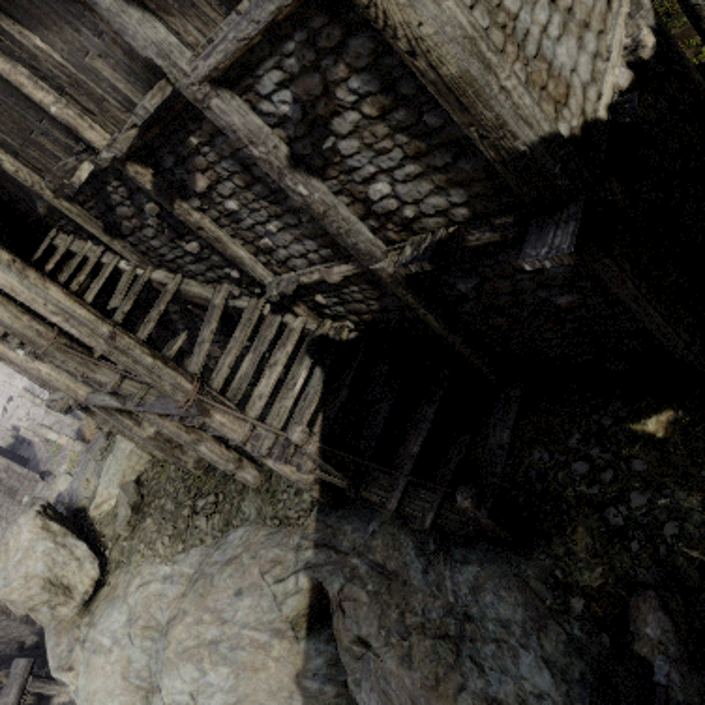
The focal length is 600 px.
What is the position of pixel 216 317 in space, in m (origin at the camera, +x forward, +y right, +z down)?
(9.59, -2.24, -0.58)

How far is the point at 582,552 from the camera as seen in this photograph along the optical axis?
6949 millimetres

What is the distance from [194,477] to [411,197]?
30.3ft

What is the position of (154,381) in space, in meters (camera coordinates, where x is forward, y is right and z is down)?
(7.86, -2.65, 0.37)

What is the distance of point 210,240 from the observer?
841 cm

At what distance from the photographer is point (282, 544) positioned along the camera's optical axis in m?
10.5

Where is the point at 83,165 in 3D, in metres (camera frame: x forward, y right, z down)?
(7.87, -3.72, -2.57)

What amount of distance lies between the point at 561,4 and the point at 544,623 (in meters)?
6.28

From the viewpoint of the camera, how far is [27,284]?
271 inches

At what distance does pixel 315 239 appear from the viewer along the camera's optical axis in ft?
24.4

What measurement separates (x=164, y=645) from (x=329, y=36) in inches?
430

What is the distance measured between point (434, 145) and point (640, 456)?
416 cm

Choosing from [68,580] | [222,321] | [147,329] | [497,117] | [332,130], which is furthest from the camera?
[68,580]

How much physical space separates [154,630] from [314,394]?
22.2 ft

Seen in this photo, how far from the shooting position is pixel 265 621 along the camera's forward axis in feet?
33.8

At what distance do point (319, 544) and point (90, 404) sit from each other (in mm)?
5239

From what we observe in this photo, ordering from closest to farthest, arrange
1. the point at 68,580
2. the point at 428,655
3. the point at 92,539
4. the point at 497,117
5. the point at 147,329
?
1. the point at 497,117
2. the point at 428,655
3. the point at 147,329
4. the point at 68,580
5. the point at 92,539

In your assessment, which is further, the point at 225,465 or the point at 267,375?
the point at 225,465

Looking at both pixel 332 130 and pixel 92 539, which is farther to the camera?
pixel 92 539

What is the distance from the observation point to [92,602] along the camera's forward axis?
14.0 metres

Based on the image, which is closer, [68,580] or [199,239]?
[199,239]

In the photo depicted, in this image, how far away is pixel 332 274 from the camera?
7.82 metres

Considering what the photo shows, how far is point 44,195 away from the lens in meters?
9.25
